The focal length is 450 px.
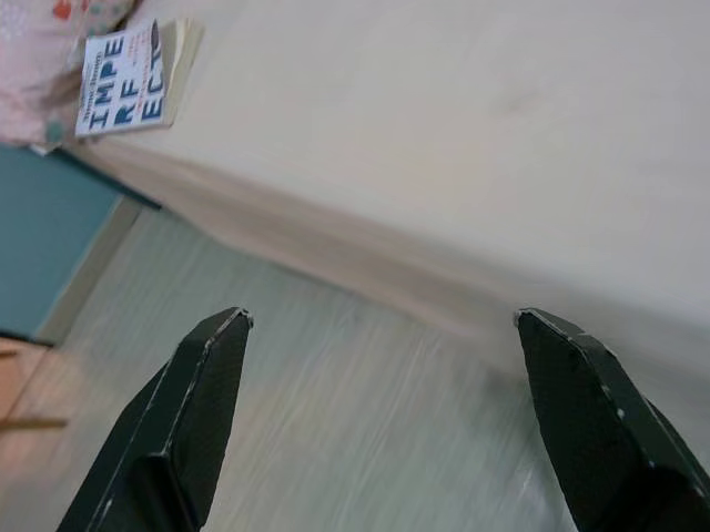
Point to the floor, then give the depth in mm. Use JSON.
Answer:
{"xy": [332, 444], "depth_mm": 812}

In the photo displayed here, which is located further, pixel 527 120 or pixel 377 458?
pixel 377 458

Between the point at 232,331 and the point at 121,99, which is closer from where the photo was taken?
the point at 232,331

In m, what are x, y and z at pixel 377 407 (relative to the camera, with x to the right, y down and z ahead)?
(0.041, 0.250, 0.788)

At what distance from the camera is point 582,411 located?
8.0 centimetres

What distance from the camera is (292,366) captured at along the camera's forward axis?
2.978 feet

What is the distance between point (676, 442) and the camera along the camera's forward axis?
0.214 feet

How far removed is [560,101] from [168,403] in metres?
0.365

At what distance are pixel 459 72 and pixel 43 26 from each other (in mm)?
608

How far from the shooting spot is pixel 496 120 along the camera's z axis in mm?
369

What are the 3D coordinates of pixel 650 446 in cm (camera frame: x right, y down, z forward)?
(4.3, 2.7, 6.5)

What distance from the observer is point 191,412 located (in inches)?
2.87

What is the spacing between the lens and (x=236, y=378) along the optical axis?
0.101 metres

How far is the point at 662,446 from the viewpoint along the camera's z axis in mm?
65

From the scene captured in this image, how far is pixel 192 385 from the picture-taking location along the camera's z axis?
2.98 inches

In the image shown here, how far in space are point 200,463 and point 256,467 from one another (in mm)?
883

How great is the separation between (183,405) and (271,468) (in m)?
0.871

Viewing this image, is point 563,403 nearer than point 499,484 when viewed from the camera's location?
Yes
